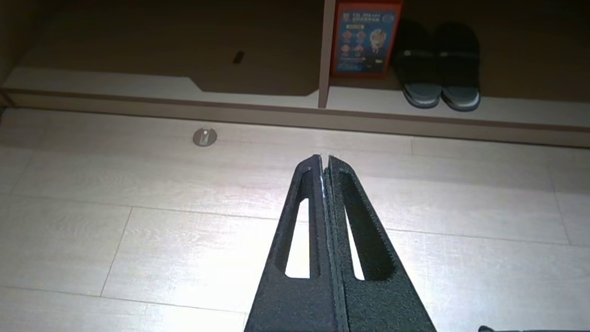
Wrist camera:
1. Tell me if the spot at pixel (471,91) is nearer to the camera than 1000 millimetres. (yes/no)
Yes
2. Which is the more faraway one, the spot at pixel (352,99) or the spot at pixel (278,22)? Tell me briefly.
The spot at pixel (278,22) is further.
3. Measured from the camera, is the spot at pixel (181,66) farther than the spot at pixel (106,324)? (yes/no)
Yes
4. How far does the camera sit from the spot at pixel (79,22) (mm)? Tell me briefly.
The depth is 1024 millimetres.
